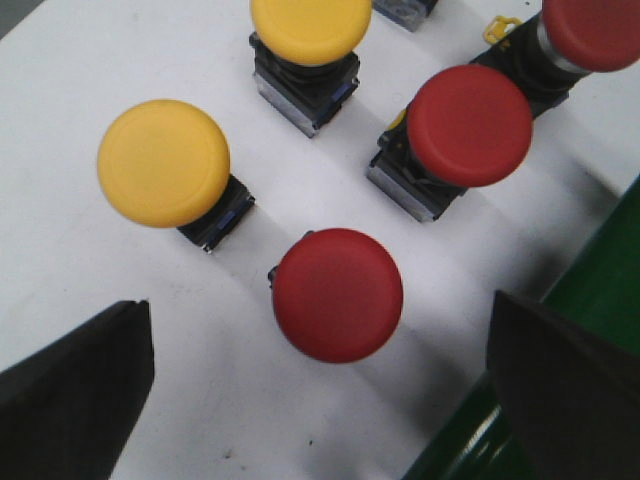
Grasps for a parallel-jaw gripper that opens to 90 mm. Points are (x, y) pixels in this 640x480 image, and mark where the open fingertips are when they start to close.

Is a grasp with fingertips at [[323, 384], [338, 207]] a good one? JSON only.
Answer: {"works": true}

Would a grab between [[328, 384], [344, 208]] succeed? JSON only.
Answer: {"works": true}

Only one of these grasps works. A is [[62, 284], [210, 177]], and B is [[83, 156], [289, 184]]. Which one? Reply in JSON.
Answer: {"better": "B", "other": "finger_hits_object"}

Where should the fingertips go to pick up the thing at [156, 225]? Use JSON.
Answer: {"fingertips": [[117, 246], [248, 124]]}

